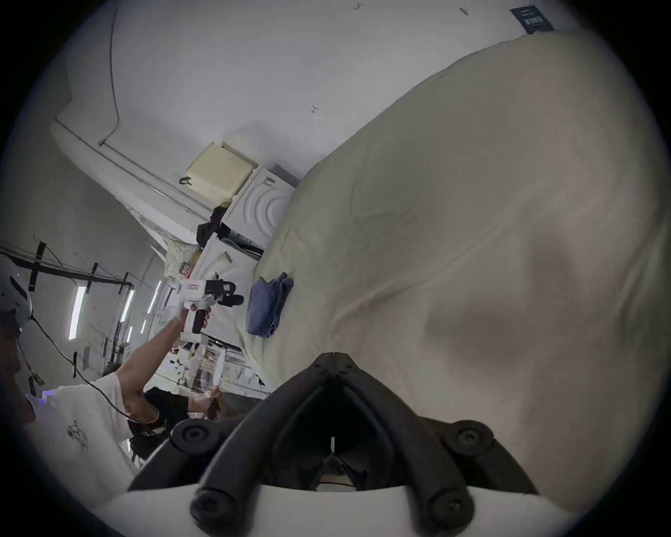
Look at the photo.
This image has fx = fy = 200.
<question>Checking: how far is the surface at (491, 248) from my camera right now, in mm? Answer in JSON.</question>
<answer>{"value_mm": 144}</answer>
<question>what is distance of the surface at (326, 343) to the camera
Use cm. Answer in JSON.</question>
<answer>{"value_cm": 27.1}</answer>
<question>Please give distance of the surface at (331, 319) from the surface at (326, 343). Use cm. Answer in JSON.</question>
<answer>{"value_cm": 3.6}</answer>
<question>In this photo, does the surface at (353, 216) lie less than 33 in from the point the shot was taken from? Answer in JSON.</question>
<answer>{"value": true}</answer>
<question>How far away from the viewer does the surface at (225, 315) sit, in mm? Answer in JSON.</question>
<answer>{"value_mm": 1048}</answer>
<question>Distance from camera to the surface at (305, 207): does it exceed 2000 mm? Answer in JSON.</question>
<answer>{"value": false}</answer>
